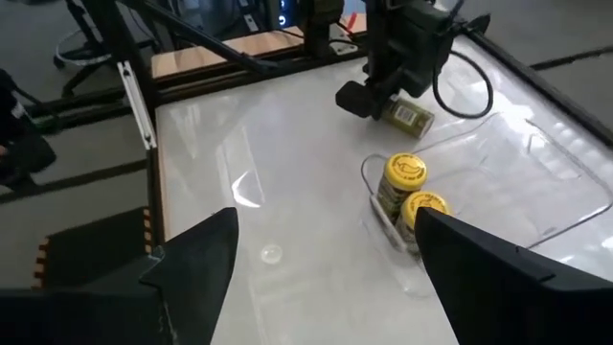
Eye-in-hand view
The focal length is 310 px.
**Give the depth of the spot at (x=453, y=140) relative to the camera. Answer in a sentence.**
The depth at the spot at (x=453, y=140) is 54.8 centimeters.

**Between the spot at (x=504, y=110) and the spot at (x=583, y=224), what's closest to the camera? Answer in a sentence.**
Checking the spot at (x=504, y=110) against the spot at (x=583, y=224), the one with less depth is the spot at (x=583, y=224).

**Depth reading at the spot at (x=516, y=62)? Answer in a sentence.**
From the lens, the spot at (x=516, y=62) is about 66.1 centimeters away.

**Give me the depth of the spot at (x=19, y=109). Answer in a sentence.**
The distance from the camera to the spot at (x=19, y=109) is 55.9 centimeters.

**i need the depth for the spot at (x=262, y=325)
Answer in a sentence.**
The spot at (x=262, y=325) is at a depth of 37.8 centimeters.

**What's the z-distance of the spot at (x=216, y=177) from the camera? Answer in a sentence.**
The distance from the camera to the spot at (x=216, y=177) comes out to 51.3 centimeters.

